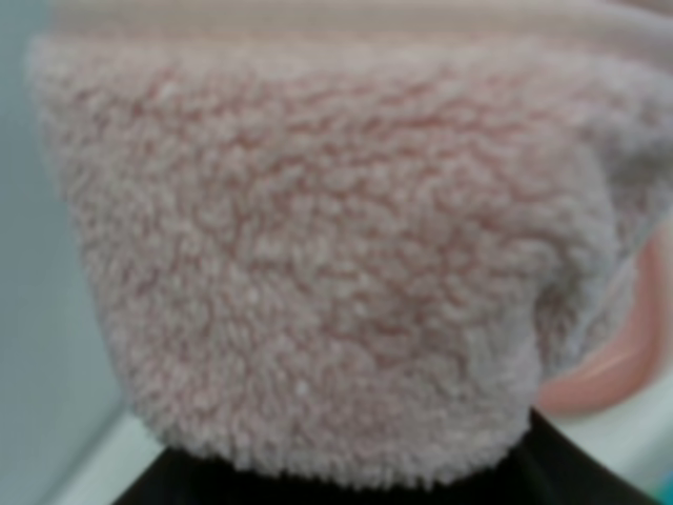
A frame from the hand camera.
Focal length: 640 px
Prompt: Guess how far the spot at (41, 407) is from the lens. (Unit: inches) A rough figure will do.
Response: around 16 in

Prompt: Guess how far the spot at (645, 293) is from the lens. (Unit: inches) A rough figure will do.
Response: around 14 in

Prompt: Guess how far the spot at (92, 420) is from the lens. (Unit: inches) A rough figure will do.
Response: around 17 in

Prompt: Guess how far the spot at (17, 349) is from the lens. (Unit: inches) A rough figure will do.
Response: around 15 in

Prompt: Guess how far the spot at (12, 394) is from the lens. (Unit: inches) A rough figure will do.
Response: around 15 in

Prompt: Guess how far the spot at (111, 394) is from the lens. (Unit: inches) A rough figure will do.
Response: around 17 in

